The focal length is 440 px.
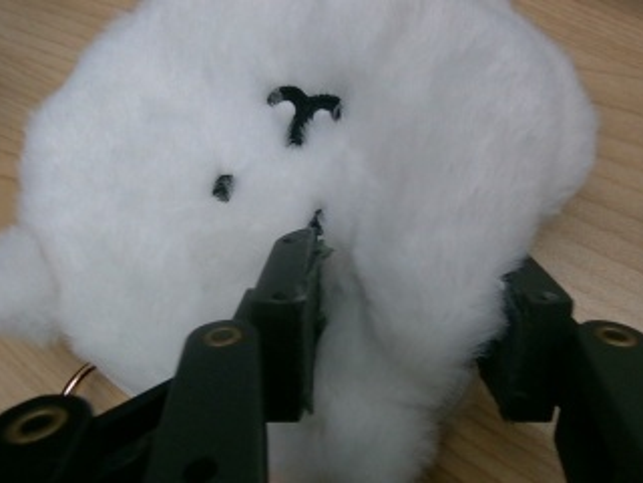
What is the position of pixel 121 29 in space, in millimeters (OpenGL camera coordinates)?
(-58, 62, -131)

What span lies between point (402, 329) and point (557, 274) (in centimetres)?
5.2

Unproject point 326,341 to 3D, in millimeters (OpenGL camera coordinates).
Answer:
(1, -19, -86)

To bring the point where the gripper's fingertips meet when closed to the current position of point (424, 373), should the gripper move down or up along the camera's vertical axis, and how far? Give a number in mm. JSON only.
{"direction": "down", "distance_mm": 17}

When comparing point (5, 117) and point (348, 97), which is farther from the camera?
point (5, 117)

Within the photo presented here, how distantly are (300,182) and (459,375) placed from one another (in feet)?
0.176

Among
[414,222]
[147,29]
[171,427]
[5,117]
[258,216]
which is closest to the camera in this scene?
[171,427]

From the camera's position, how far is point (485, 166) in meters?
0.080

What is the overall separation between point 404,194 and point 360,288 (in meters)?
0.020

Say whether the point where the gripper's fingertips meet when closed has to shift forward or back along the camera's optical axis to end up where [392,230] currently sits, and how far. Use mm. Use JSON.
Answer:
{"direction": "back", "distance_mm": 28}

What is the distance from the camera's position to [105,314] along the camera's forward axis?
0.097 m

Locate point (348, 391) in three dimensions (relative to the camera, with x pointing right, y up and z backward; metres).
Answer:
(0.005, -0.028, -0.081)

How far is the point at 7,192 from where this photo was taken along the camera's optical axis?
6.02 inches

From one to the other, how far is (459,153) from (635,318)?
2.41 inches

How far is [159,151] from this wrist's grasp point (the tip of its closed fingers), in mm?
65

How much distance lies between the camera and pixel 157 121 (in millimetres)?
116

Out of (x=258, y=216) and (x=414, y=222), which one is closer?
(x=414, y=222)

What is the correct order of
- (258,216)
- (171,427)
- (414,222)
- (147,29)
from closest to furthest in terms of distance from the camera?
(171,427) < (414,222) < (258,216) < (147,29)

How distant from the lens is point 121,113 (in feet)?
0.381

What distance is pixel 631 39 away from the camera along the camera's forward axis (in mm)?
120

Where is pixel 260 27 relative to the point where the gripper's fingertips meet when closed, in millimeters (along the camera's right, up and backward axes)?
(-34, 63, -5)

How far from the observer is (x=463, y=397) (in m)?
0.099

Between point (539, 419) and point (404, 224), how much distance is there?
41 mm

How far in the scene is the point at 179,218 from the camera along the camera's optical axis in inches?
4.06

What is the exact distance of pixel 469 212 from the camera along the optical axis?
7.8 cm

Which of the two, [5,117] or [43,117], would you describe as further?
[5,117]

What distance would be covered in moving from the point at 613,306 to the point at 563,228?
0.073ft
